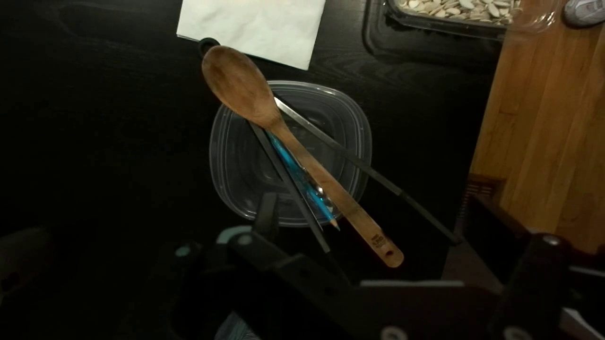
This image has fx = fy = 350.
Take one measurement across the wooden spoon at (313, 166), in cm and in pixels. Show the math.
Physical size ≈ 30.5 cm
Edges: (209, 50), (400, 263)
Apparent size = √((400 - 209)² + (263 - 50)²) = 286 px
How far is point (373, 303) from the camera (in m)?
0.079
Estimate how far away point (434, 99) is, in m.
0.442
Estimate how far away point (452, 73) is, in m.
0.434
